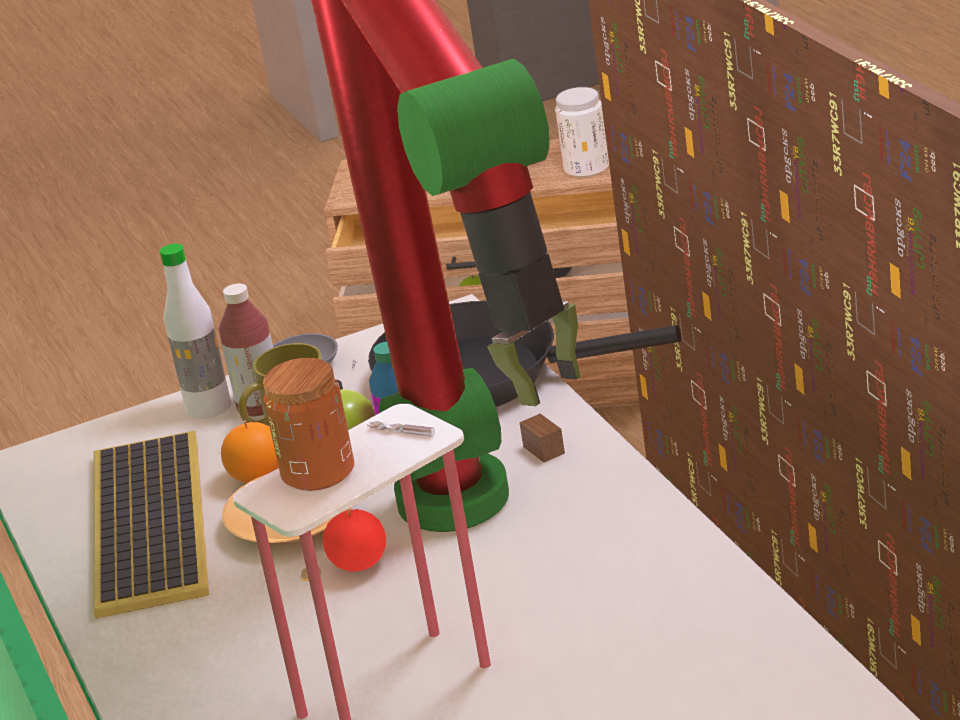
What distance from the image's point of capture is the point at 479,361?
114.24 inches

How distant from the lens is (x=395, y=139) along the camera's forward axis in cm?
240.3

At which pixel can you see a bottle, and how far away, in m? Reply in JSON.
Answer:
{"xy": [192, 340], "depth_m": 2.827}

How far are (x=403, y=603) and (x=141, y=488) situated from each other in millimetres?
434

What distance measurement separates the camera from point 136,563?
8.455 ft

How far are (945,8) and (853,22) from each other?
23.2 cm

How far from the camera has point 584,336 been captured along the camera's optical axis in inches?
154.22

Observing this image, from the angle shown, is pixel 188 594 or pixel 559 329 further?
pixel 188 594

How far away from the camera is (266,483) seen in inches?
85.99

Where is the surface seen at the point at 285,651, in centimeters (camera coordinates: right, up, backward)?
(-19.7, -29.5, -226.6)

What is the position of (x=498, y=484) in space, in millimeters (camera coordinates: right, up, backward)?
(21, -143, -2582)

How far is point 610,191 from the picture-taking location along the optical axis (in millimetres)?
4030

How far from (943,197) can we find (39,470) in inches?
47.40

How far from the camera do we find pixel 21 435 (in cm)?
439.0

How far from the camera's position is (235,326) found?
2813 mm

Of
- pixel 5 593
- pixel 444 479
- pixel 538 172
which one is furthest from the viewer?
pixel 538 172

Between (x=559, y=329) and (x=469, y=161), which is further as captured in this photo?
(x=559, y=329)

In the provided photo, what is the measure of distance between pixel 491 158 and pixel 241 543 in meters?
0.75
